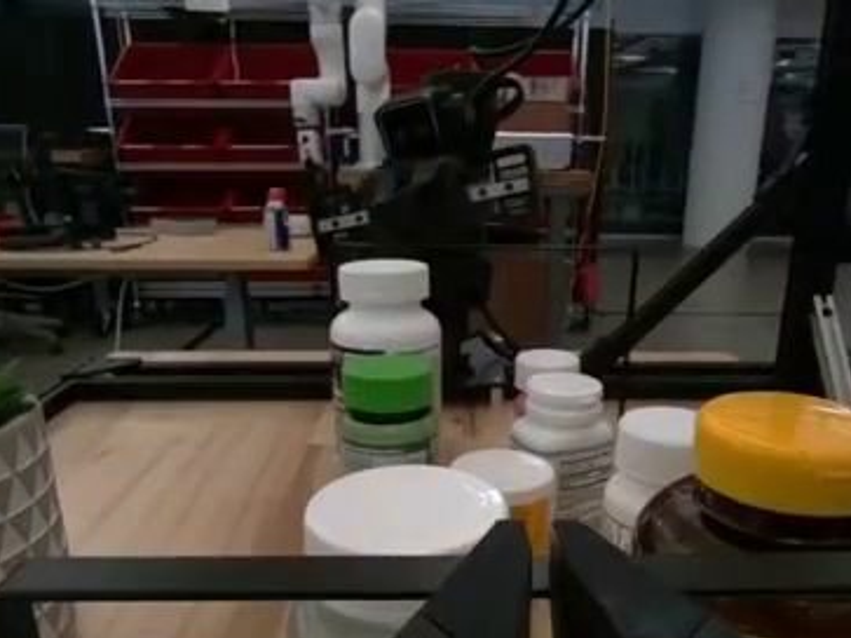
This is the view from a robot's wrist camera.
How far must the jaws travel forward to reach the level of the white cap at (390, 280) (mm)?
327mm along the approach axis.
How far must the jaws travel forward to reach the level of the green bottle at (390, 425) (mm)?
240mm along the approach axis.
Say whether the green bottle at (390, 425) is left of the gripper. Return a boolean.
True
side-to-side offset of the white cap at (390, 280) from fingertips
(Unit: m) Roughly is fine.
Maybe 0.06m to the left.
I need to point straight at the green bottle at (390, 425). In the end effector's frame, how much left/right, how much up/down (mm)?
It's 54mm to the left and 65mm down in the gripper's frame.
